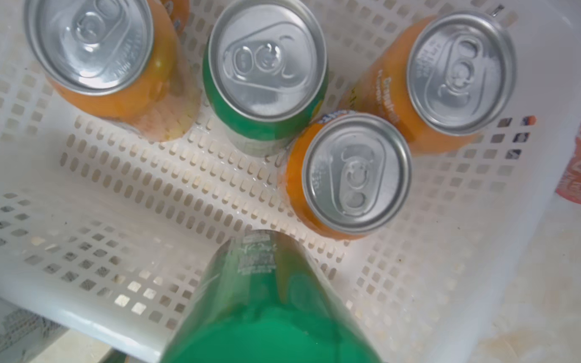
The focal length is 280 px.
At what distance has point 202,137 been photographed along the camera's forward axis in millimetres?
243

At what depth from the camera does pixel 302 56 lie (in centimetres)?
13.9

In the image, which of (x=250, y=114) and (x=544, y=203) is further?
(x=544, y=203)

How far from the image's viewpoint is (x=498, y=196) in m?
0.186

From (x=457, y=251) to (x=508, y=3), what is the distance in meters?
0.136

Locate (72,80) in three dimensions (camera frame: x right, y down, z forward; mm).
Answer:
(-98, -42, 124)

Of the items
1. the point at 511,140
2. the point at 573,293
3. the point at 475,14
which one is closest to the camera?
the point at 475,14

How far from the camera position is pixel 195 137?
24.2cm

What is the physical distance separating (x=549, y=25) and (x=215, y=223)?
0.247m

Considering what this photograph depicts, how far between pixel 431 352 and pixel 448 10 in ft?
0.641

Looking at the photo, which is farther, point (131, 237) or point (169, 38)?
point (131, 237)

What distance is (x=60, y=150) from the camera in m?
0.221

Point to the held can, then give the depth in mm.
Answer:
(273, 326), 58 mm

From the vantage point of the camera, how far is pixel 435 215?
8.55 inches

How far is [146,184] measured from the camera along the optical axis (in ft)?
0.774

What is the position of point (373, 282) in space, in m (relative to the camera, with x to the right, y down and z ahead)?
(0.067, 0.079, 0.236)

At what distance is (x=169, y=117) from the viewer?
0.178 m

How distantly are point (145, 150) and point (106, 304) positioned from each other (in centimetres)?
13.0
